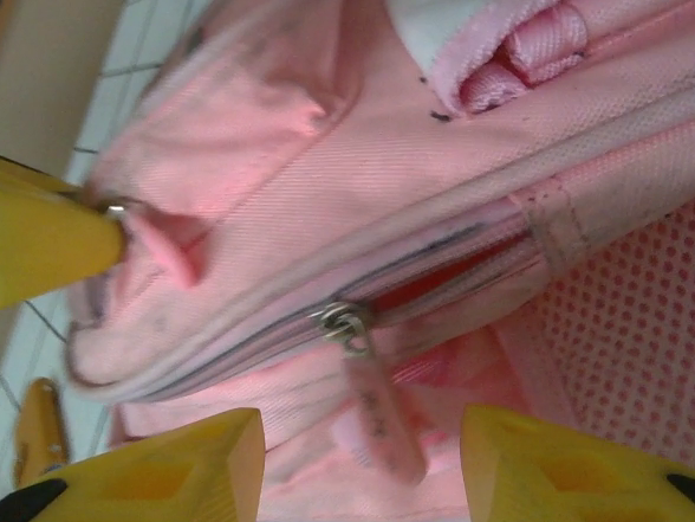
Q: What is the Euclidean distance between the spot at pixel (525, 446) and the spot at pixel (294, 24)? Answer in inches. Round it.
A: 4 inches
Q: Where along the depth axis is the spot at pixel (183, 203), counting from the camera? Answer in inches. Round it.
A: 5 inches
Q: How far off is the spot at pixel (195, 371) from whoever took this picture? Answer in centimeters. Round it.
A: 12 centimeters
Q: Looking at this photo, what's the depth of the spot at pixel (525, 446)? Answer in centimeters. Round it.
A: 7 centimeters
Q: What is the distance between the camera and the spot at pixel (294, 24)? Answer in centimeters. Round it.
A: 11 centimeters
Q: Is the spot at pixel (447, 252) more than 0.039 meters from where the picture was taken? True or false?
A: True
